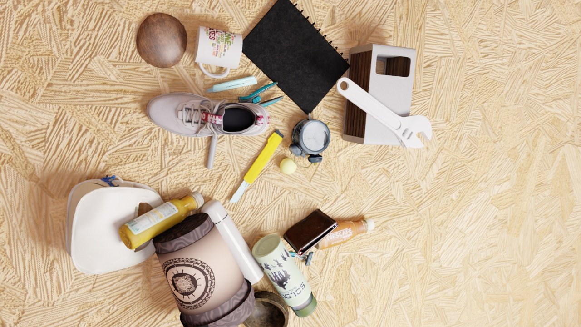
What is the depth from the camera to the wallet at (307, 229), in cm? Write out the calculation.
Opposite edges: (290, 245), (330, 217)
Real span parallel to the image plane ~ 12.0 cm
Apparent span = sqrt((330 - 290)**2 + (245 - 217)**2) = 49 px
Focal length ~ 420 px
Distance = focal length * real span / apparent span = 420 * 12.0 / 49 = 102.9 cm
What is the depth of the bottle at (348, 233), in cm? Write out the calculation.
Opposite edges: (315, 246), (373, 220)
Real span parallel to the image plane ~ 16.4 cm
Apparent span = sqrt((373 - 315)**2 + (246 - 220)**2) = 64 px
Distance = focal length * real span / apparent span = 420 * 16.4 / 64 = 107.6 cm
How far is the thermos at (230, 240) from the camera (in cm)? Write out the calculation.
Opposite edges: (207, 201), (259, 280)
Real span parallel to the image plane ~ 22.2 cm
Apparent span = sqrt((259 - 207)**2 + (280 - 201)**2) = 95 px
Distance = focal length * real span / apparent span = 420 * 22.2 / 95 = 98.1 cm
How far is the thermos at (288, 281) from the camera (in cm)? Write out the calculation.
Opposite edges: (261, 238), (308, 315)
Real span parallel to the image plane ~ 22.3 cm
Apparent span = sqrt((308 - 261)**2 + (315 - 238)**2) = 90 px
Distance = focal length * real span / apparent span = 420 * 22.3 / 90 = 104.1 cm
